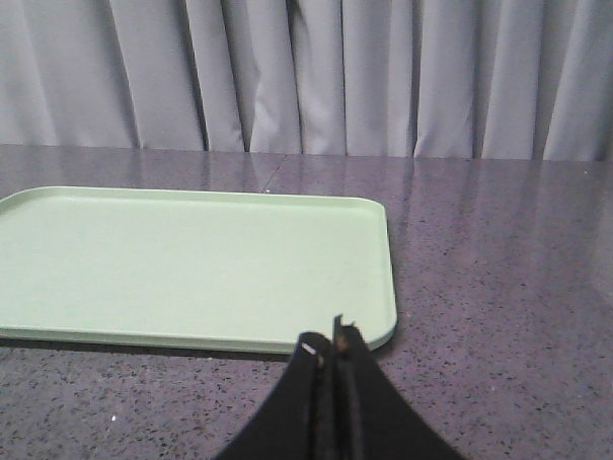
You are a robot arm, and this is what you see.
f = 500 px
(1) right of the claw: the light-green tray @ [194, 263]? True or false?
Solution: false
(2) Tell me how much farther the gripper must advance to line up with the light-green tray @ [194, 263]. Roughly is fine.
Solution: 26 centimetres
